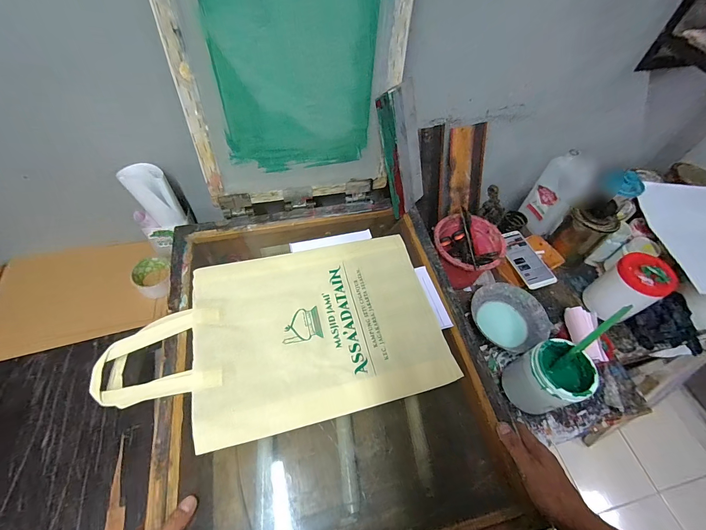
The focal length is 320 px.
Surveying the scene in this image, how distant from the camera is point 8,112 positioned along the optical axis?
30.85 inches

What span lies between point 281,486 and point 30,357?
1.937ft

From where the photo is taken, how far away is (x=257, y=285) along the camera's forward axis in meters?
0.57

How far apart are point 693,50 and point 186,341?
3.589 ft

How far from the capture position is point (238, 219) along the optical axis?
0.65 metres

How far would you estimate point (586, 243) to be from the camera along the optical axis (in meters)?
0.80

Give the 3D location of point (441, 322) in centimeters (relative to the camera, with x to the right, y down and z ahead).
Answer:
(15.5, 10.0, 55.4)

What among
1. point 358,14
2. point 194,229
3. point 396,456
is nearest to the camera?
point 358,14

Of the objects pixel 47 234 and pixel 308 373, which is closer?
pixel 308 373

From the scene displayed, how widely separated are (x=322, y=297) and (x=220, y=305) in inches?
6.71

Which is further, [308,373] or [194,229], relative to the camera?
[194,229]

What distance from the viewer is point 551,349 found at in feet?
1.90

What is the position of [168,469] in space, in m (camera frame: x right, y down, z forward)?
(-0.243, 0.269, 0.419)

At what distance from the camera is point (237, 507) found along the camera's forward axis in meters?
0.50

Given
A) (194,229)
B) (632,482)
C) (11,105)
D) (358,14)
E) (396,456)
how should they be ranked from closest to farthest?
(358,14) → (396,456) → (194,229) → (11,105) → (632,482)

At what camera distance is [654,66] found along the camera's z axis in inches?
28.62

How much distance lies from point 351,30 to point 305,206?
12.54 inches

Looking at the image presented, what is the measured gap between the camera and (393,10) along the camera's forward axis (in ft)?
1.54

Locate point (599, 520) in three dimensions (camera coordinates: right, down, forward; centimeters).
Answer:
(28.8, 29.9, 37.2)

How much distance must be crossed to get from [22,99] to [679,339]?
1631 mm

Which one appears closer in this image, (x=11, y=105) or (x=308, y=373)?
(x=308, y=373)

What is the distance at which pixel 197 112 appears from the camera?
0.51 metres

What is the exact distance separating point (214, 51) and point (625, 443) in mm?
1851
